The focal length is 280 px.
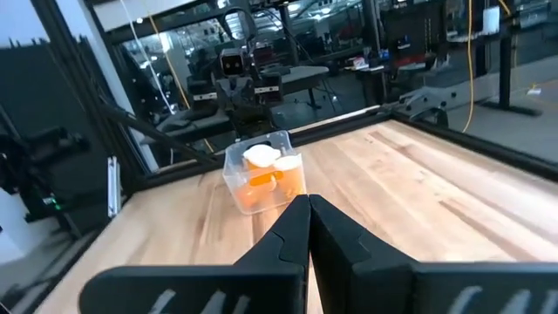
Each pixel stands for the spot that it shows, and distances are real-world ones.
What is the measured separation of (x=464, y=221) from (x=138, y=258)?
47.9 centimetres

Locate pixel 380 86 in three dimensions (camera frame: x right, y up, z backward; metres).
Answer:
(1.413, 1.030, -4.160)

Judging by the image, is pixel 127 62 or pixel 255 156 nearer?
pixel 255 156

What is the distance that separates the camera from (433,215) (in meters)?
0.373

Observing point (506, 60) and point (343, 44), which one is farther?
point (343, 44)

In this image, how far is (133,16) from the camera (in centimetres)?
338.3

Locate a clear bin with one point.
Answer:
[233,178]

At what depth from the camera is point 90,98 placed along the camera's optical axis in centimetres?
65.8

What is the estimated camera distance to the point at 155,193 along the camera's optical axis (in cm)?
71.5

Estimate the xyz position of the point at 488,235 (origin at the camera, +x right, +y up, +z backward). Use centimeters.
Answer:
(23.3, -9.0, -32.0)

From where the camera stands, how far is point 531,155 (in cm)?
42.2

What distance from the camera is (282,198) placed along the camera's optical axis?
49.4 cm

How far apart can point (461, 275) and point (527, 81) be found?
4666 millimetres

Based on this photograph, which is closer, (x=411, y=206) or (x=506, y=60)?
(x=411, y=206)

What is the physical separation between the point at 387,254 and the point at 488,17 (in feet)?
10.723

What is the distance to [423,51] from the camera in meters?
2.346

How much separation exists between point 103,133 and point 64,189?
23.2 centimetres

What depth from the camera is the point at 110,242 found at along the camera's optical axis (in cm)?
52.5
